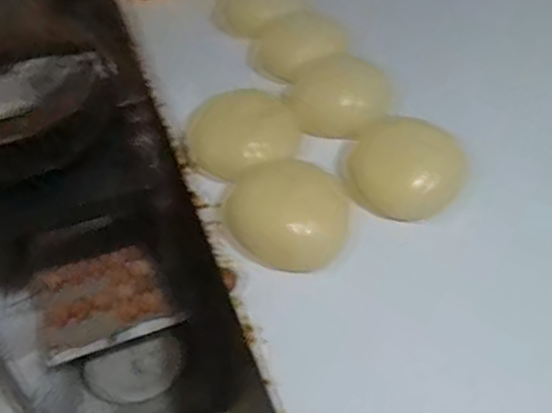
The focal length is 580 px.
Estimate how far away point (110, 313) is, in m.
1.242
